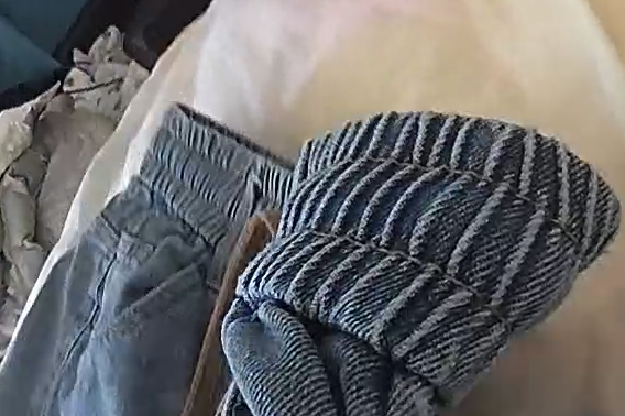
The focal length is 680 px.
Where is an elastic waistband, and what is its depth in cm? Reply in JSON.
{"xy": [201, 172], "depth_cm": 34.3}
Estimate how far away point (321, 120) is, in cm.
35.8
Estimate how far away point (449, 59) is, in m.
0.309
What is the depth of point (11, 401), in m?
0.365
